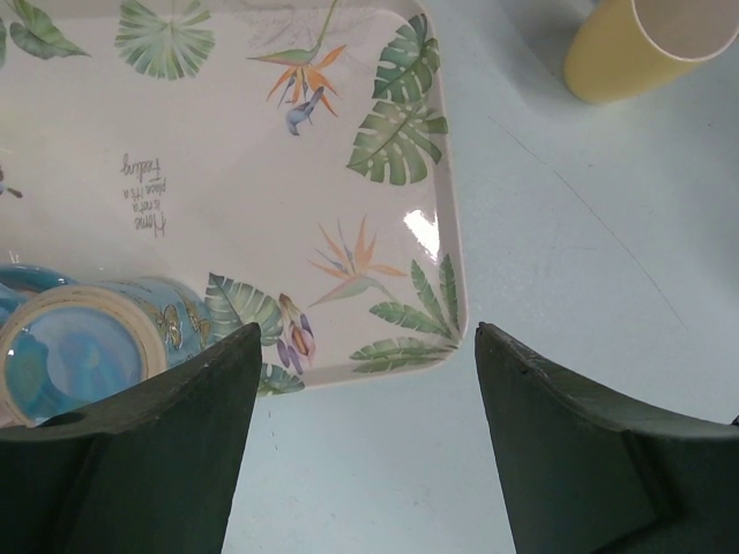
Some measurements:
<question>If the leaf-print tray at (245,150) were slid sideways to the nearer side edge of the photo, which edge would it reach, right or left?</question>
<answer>left</answer>
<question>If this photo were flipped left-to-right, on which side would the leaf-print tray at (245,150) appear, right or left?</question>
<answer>right</answer>
